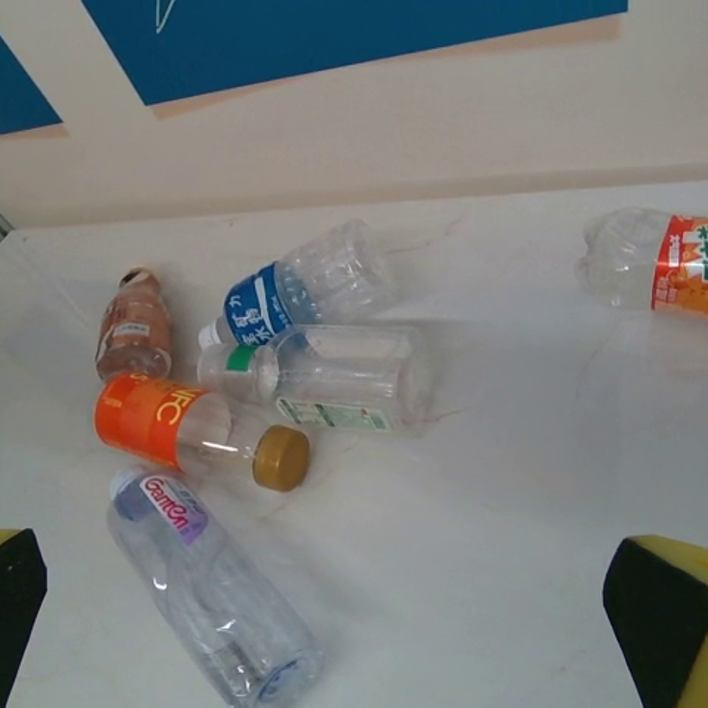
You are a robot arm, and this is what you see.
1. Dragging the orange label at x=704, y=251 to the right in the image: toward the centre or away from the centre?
away from the centre
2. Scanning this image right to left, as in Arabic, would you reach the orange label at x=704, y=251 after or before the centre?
before
